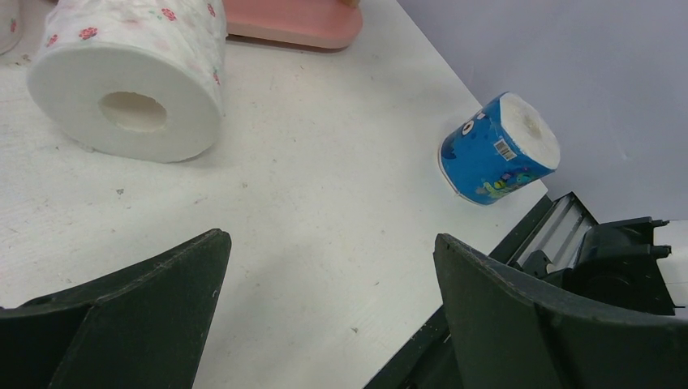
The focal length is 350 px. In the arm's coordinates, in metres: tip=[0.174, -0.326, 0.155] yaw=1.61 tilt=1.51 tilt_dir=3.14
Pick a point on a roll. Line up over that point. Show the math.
Roll: at (500, 151)
Where the gripper would land: (236, 320)
Error right in the picture ≈ 0.237 m
Error up in the picture ≈ 0.198 m
Picture right, in the arm's axes = (cos(yaw), sin(yaw)) = (cos(1.61), sin(1.61)) = (-0.039, 0.999)
Picture up, in the arm's axes = (-sin(yaw), cos(yaw)) = (-0.999, -0.039)
Move = error right × picture right + error up × picture up = 0.237 × (-0.039, 0.999) + 0.198 × (-0.999, -0.039) = (-0.207, 0.229) m
Goal = tip + move = (0.174, -0.326) + (-0.207, 0.229) = (-0.033, -0.097) m
Length of the move = √((-0.207)² + 0.229²) = 0.309 m
Lined up already (within 0.02 m)? 0.309 ≥ 0.02, so no
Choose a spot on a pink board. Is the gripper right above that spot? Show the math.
Pink board: at (319, 23)
Where the gripper would land: (236, 320)
Error right in the picture ≈ 0.027 m
Error up in the picture ≈ 0.359 m
Picture right, in the arm's axes = (cos(yaw), sin(yaw)) = (cos(1.61), sin(1.61)) = (-0.039, 0.999)
Picture up, in the arm's axes = (-sin(yaw), cos(yaw)) = (-0.999, -0.039)
Move = error right × picture right + error up × picture up = 0.027 × (-0.039, 0.999) + 0.359 × (-0.999, -0.039) = (-0.360, 0.013) m
Goal = tip + move = (0.174, -0.326) + (-0.360, 0.013) = (-0.186, -0.313) m
Length of the move = √((-0.360)² + 0.013²) = 0.360 m
Lined up (within 0.02 m)? 0.360 ≥ 0.02, so no
